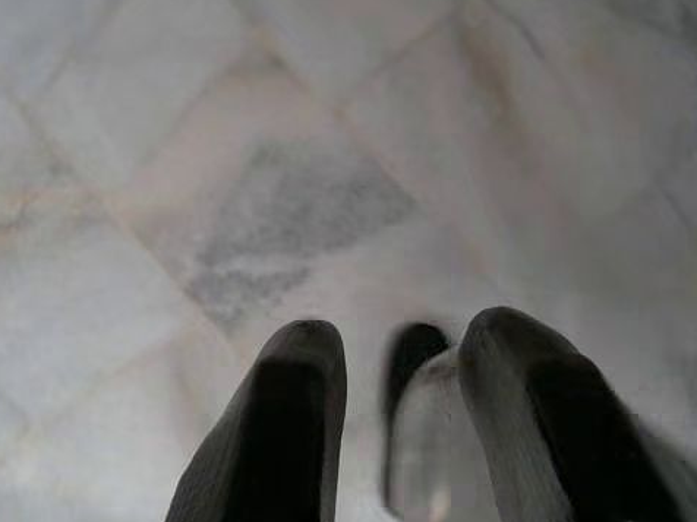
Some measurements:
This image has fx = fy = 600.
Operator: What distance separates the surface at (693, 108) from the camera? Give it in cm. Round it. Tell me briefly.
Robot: About 63cm.
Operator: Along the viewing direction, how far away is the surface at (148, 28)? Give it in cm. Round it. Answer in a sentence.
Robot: It's roughly 70cm from the lens.
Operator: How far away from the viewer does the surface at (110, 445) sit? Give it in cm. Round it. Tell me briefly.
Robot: Close to 66cm.
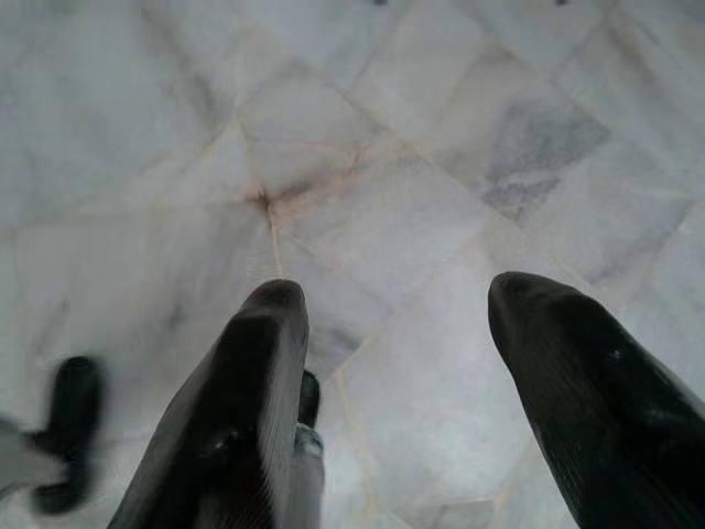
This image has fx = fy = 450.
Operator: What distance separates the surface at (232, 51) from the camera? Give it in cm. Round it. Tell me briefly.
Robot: About 74cm.
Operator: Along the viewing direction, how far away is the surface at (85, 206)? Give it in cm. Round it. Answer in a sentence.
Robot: It's roughly 68cm from the lens.
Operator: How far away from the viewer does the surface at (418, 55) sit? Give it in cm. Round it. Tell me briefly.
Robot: Close to 78cm.
